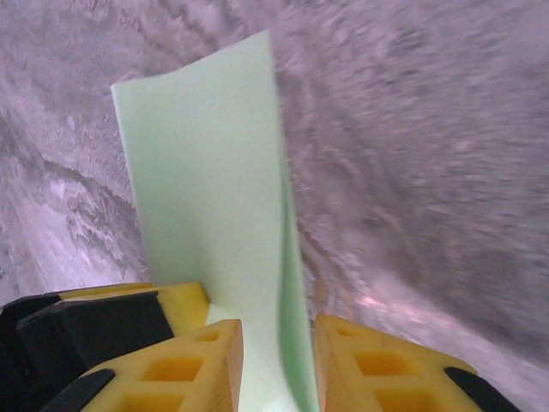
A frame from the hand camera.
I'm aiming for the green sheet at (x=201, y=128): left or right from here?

Left

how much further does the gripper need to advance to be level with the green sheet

7.7 centimetres

